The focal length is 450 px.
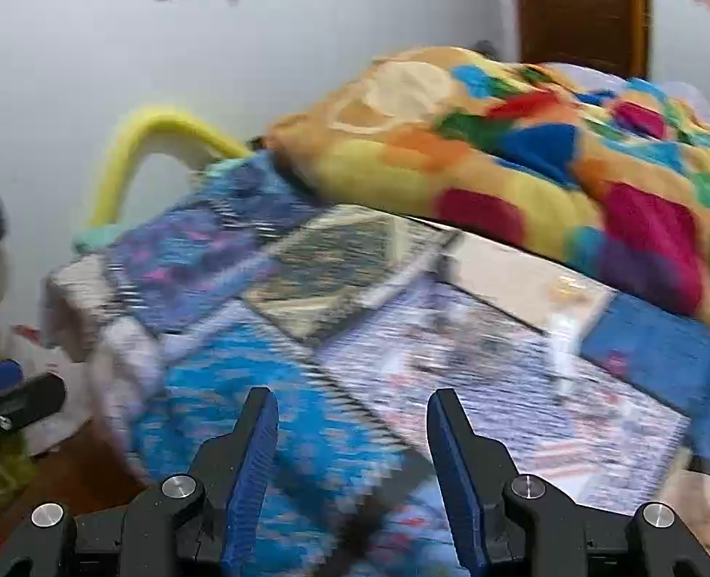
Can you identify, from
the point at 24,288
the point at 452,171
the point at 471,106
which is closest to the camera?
the point at 452,171

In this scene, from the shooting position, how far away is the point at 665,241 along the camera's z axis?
426mm

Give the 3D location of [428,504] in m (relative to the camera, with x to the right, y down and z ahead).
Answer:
(0.054, 0.157, 0.297)

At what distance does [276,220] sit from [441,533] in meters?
0.469

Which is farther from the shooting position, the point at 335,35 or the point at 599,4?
the point at 599,4

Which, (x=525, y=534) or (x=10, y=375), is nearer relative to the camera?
(x=525, y=534)

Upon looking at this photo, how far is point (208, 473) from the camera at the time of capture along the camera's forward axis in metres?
0.078

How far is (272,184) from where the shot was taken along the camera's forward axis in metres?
0.827

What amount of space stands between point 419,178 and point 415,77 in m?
0.306

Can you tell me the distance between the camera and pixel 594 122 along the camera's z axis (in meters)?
0.753

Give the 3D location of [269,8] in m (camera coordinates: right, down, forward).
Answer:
(-0.290, -0.974, 1.321)

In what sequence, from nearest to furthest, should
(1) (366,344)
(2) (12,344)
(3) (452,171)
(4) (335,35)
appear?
1. (1) (366,344)
2. (3) (452,171)
3. (2) (12,344)
4. (4) (335,35)

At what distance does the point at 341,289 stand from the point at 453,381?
178mm

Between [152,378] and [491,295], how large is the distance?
37.6cm

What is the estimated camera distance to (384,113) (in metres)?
0.770

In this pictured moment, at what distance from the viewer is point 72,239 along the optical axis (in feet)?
3.672

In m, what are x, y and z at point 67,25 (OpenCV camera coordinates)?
(-0.771, -0.715, 0.869)

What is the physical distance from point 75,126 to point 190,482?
4.246ft

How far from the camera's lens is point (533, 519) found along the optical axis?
64mm

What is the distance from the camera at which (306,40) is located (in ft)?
4.893

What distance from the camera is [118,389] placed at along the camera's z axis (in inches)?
18.27

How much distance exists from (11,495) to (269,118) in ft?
4.752

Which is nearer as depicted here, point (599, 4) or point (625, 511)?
point (625, 511)
